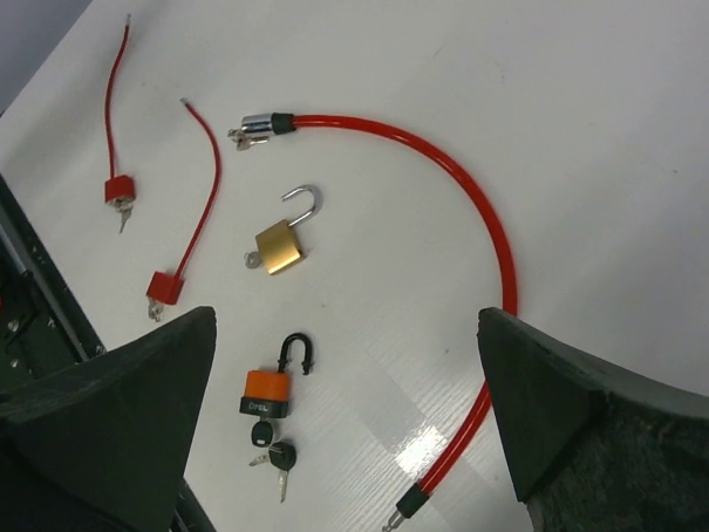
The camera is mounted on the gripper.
Query: Seen from the camera, to align the gripper with the brass padlock, should I move the brass padlock right or left?
Result: right
Query: If the gripper's lateral error is its position minus the key at (283, 456)'s, with rightward positive in the camera view, is that error negative or positive?
Result: positive
